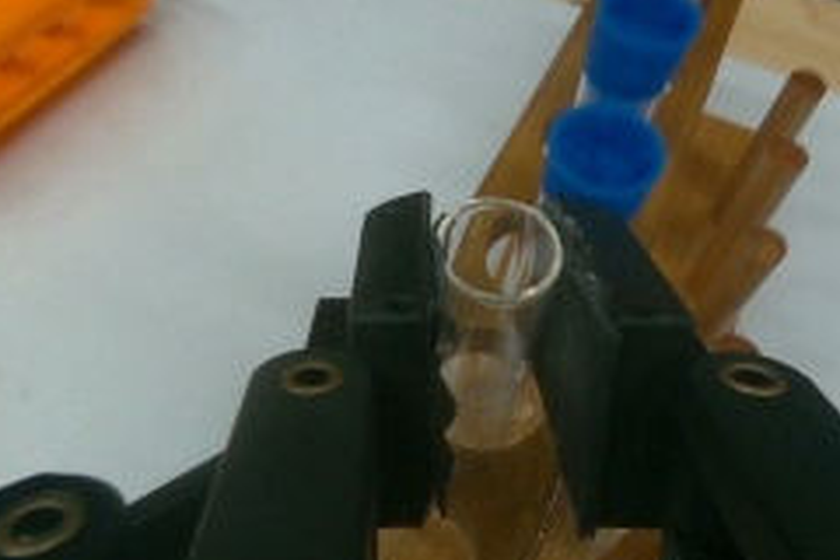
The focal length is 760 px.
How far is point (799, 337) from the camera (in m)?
0.228
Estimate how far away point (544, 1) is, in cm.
32.7
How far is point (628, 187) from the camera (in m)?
0.087
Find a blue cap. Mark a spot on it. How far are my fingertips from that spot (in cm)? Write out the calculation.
Where the fingertips would meet: pixel (471, 263), depth ≈ 11.2 cm
Blue cap: pixel (607, 148), depth ≈ 8.8 cm
Forward = object depth - fingertip depth = 8.8 - 11.2 = -2.4 cm
Right of the fingertips ≈ 1.4 cm
Down from the fingertips ≈ -1.5 cm
Total distance = sqrt(forward^2 + right^2 + down^2) = sqrt((-2.4)^2 + 1.4^2 + (-1.5)^2) = 3.2 cm
